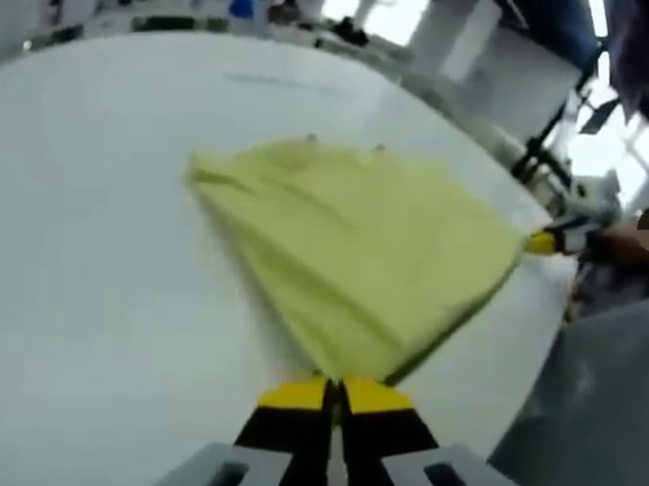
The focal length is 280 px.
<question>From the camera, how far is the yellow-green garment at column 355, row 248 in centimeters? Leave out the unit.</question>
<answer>19.1</answer>
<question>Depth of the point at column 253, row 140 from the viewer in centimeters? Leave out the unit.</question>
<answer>27.2</answer>
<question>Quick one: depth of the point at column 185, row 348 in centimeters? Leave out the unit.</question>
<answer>11.8</answer>
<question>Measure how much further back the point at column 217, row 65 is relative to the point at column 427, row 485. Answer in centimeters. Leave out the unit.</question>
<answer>39.7</answer>
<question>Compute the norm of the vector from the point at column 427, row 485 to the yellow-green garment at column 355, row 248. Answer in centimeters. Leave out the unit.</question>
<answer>15.7</answer>
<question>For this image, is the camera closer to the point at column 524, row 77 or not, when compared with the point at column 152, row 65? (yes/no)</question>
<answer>no</answer>
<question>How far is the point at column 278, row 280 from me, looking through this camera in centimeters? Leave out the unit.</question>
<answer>15.7</answer>
